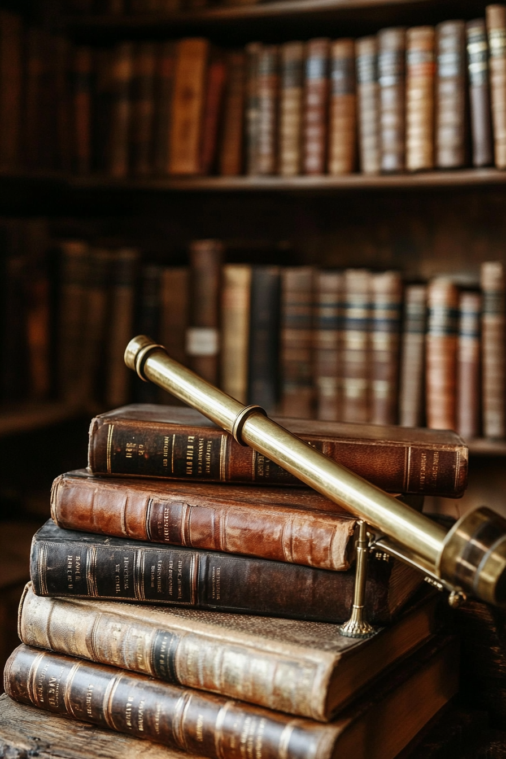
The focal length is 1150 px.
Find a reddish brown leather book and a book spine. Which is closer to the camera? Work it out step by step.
Reddish brown leather book: pixel (234, 461), depth ≈ 82.3 cm
Book spine: pixel (357, 344), depth ≈ 136.7 cm
Compare the depths: 82.3 < 136.7
Answer: reddish brown leather book
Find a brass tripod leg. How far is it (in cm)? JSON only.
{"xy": [360, 592], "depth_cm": 74.6}
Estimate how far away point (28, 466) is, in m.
1.746
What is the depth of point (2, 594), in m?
1.227
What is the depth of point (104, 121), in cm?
149.3
